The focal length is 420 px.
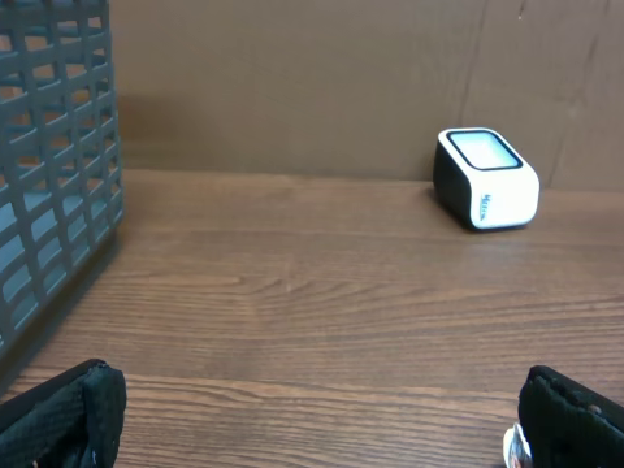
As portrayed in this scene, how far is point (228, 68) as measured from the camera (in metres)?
0.564

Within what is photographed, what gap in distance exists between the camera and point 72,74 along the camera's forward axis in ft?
1.077

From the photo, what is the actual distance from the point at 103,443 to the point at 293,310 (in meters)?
0.276

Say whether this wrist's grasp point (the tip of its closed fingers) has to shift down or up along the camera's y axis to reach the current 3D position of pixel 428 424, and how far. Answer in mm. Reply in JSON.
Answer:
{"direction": "down", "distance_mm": 89}

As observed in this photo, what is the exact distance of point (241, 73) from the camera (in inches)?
22.30

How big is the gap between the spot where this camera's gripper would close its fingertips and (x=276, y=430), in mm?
194

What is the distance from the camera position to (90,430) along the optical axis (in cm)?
8.7

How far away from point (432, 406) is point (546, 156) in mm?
457

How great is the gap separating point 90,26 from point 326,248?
0.288 metres

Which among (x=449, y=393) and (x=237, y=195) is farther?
(x=237, y=195)

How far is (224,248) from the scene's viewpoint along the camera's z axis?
1.463 feet

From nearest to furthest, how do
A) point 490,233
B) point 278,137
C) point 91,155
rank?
1. point 91,155
2. point 490,233
3. point 278,137

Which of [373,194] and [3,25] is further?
[373,194]

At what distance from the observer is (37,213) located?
28.4cm

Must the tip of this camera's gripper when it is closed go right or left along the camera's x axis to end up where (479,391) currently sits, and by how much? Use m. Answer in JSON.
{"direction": "right", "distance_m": 0.117}

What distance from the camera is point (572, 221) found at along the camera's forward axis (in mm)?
516

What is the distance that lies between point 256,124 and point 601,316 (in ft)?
1.532

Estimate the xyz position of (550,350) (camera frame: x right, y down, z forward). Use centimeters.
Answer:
(18.9, 9.2, 32.9)

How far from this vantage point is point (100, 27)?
34.7 centimetres

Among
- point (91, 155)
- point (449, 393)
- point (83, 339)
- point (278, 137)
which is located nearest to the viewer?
point (449, 393)

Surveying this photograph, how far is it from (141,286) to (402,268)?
9.82 inches

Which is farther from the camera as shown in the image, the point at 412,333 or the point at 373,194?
the point at 373,194

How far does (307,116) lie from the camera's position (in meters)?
0.589

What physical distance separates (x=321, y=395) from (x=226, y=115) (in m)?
0.434

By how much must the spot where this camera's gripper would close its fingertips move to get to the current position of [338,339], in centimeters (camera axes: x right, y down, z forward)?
(2.1, 5.0, 24.0)

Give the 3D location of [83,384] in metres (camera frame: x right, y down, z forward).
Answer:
(-0.046, 0.030, 0.084)

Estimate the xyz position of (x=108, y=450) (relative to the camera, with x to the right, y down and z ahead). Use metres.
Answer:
(-0.045, 0.048, 0.094)
